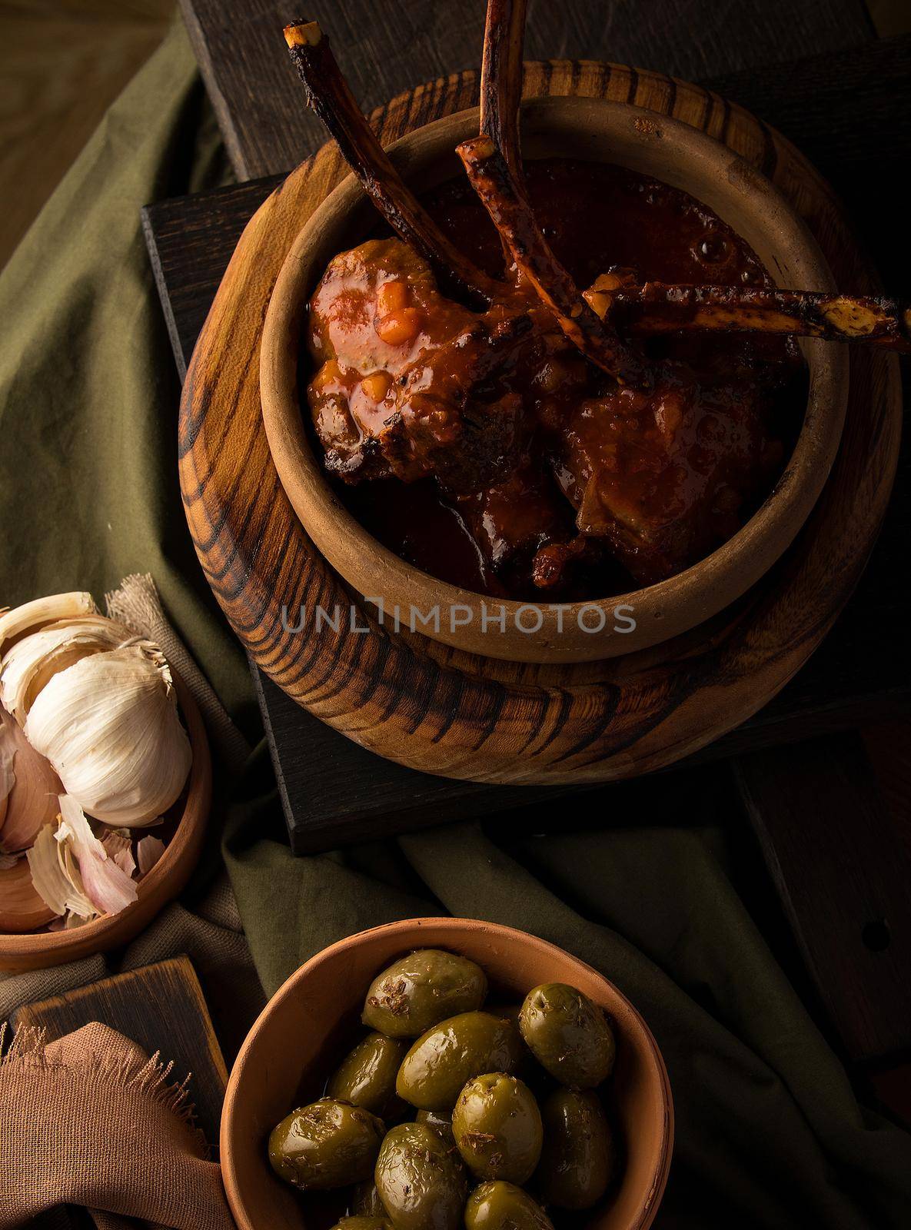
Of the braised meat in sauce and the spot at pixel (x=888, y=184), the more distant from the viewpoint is the spot at pixel (x=888, y=184).
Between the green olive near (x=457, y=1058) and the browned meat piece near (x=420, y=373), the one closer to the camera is the browned meat piece.
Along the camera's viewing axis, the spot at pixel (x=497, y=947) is 0.443 m out.
